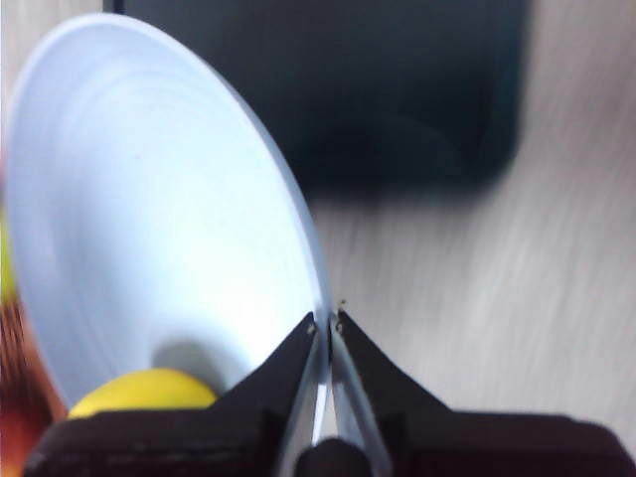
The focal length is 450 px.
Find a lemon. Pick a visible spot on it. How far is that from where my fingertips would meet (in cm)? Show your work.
Where the fingertips would meet: pixel (329, 344), depth ≈ 12.3 cm
Lemon: pixel (140, 393), depth ≈ 18.3 cm
Forward = object depth - fingertip depth = 18.3 - 12.3 = 6.0 cm
Right of the fingertips ≈ -7.6 cm
Down from the fingertips ≈ 3.4 cm
Total distance = sqrt(forward^2 + right^2 + down^2) = sqrt(6.0^2 + (-7.6)^2 + 3.4^2) = 10.3 cm
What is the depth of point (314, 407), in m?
0.11
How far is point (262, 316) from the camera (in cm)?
16.9
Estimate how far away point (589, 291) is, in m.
0.18
